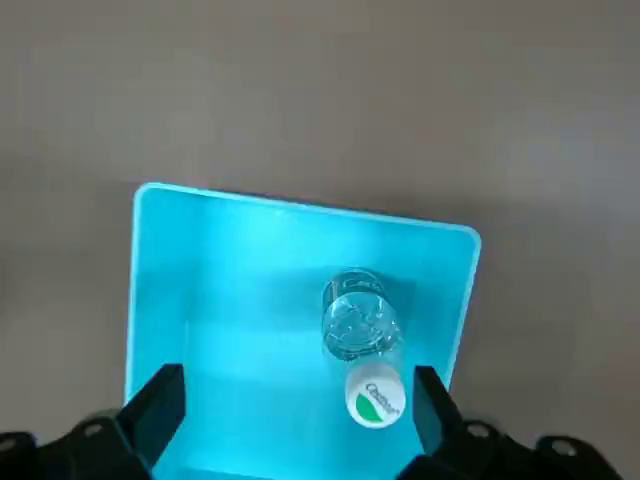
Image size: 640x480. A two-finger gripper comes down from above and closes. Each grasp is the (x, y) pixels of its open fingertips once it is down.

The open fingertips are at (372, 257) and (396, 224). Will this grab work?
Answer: No

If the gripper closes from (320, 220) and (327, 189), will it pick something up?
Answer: Yes

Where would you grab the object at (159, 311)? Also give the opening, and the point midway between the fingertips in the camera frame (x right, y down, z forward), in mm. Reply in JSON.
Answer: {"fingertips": [[309, 221], [314, 186]], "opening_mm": 27, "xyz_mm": [-7, -31, 294]}

